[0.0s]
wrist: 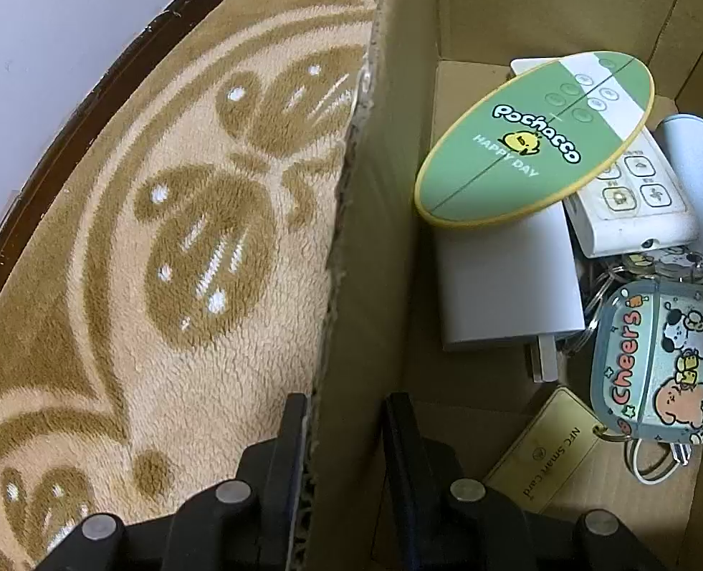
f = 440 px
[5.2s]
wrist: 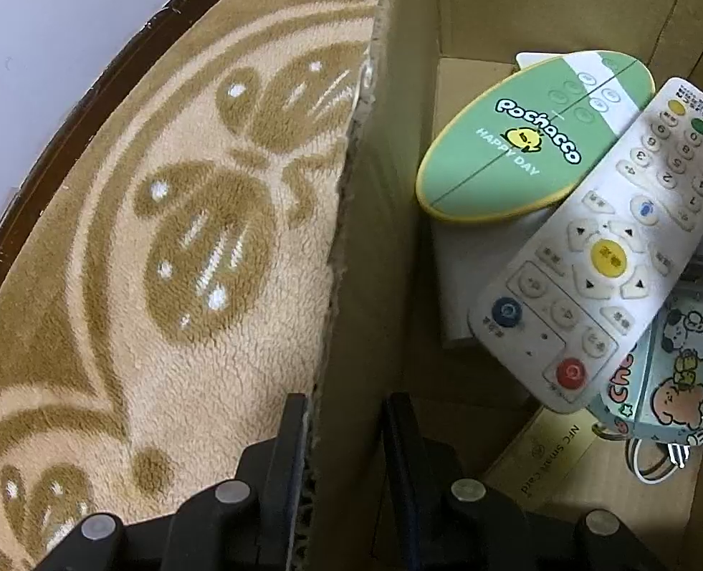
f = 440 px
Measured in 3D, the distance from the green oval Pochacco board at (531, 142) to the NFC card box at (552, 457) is 11 centimetres.
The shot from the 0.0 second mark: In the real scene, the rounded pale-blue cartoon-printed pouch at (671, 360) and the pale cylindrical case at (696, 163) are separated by 9 centimetres, point to point.
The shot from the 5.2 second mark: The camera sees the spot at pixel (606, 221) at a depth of 11 centimetres.
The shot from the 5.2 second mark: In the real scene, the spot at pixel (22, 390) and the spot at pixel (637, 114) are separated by 35 centimetres, point to point.
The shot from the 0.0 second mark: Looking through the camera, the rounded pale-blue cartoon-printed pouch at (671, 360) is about 11 centimetres away.
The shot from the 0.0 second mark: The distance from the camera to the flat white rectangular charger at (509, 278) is 14 centimetres.
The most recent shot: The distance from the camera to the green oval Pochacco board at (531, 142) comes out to 14 centimetres.
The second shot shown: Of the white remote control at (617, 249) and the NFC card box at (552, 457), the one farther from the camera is the NFC card box.
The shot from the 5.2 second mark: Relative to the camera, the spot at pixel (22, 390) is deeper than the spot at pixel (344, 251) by 14 centimetres.
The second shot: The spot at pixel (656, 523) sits 13 centimetres from the camera.
